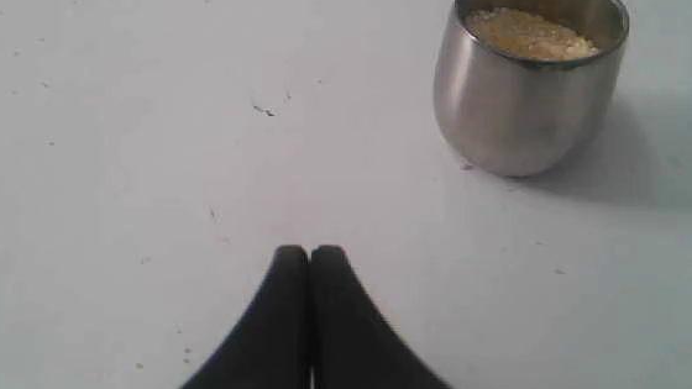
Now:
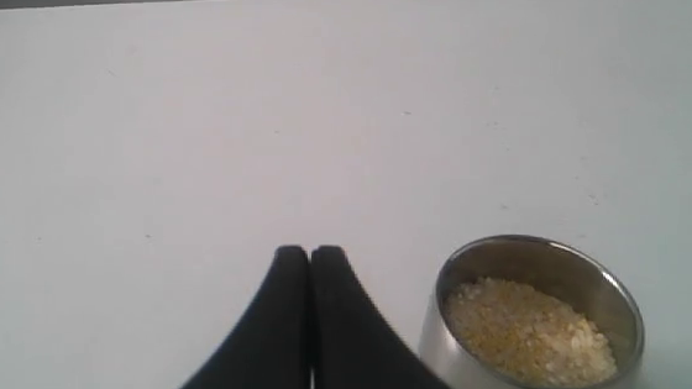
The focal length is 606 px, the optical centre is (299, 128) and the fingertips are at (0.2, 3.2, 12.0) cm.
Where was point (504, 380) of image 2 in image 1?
[507, 57]
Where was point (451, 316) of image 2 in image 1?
[468, 26]
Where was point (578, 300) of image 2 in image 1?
[579, 24]
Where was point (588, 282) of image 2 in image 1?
[583, 0]
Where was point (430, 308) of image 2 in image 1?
[450, 18]
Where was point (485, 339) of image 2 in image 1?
[493, 43]
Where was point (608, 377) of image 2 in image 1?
[590, 56]
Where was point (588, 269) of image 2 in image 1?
out of view
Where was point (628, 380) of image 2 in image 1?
[608, 62]
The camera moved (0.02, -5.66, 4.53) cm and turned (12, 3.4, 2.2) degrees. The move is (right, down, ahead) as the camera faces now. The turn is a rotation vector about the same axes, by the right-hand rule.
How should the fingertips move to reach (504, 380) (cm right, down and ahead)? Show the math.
Same point in image 1: (507, 57)
Lens distortion: small
Without the rotation = (507, 57) rotated by (-12, -3.4, -2.2) degrees = (466, 177)
Parallax in y = 177 - 380 = -203 px
Pixels from centre = 177 - 128 = 49 px
Depth = (focal length * move down - pixels from centre * move ahead) / parallax = (606 * (-5.66) - 49 * 4.53) / (-203) = (-3429.96 - 221.97) / (-203) = -3651.93 / (-203) = 18.0 cm
Right of the camera = (x - centre x) * depth / focal length = (504 - 299) * 18.0 / 606 = 6.1 cm
Down from the camera = (y - centre y) * depth / focal length = (380 - 128) * 18.0 / 606 = 7.5 cm
Offset = (right, down, depth) - fingertips = (6.1, 7.5, 18.0) - (0.2, 3.2, 12.0) = (5.9, 4.3, 6.0) cm
If I closed now, would that point be between the fingertips? no
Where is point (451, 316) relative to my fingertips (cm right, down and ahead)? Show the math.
Same point in image 1: (468, 26)
Lens distortion: small
Without the rotation = (468, 26) rotated by (-12, -3.4, -2.2) degrees = (426, 149)
Parallax in y = 149 - 316 = -167 px
Pixels from centre = 149 - 128 = 21 px
Depth = (focal length * move down - pixels from centre * move ahead) / parallax = (606 * (-5.66) - 21 * 4.53) / (-167) = (-3429.96 - 95.13) / (-167) = -3525.09 / (-167) = 21.1 cm
Right of the camera = (x - centre x) * depth / focal length = (451 - 299) * 21.1 / 606 = 5.3 cm
Down from the camera = (y - centre y) * depth / focal length = (316 - 128) * 21.1 / 606 = 6.5 cm
Offset = (right, down, depth) - fingertips = (5.3, 6.5, 21.1) - (0.2, 3.2, 12.0) = (5.1, 3.3, 9.1) cm
If I closed now, would that point be between the fingertips? no
